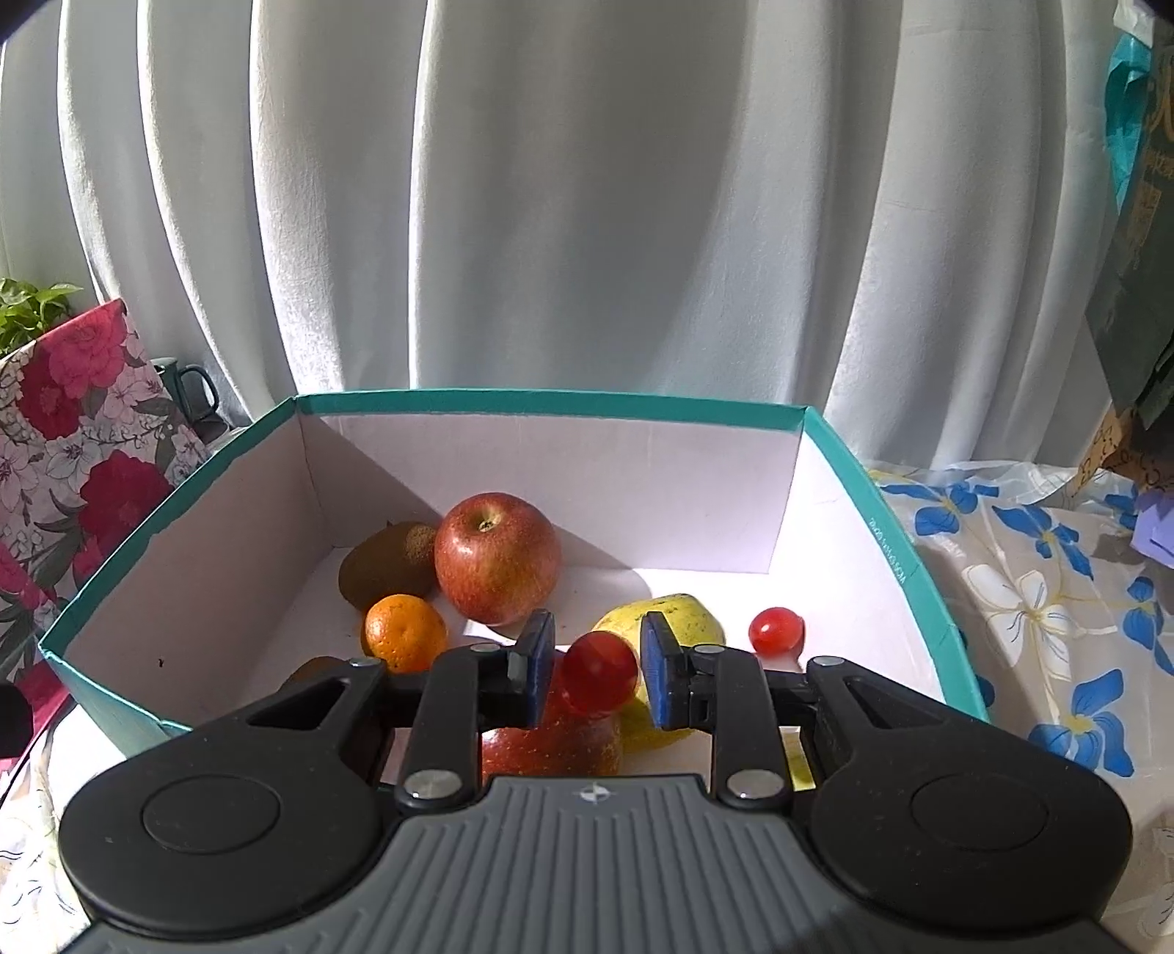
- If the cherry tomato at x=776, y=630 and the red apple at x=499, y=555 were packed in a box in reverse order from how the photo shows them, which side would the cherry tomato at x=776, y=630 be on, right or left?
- left
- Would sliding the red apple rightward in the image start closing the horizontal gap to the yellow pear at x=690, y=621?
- yes
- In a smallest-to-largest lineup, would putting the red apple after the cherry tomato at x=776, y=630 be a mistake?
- no
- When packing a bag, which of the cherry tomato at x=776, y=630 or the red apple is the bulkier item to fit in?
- the red apple
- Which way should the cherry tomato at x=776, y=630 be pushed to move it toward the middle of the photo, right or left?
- left
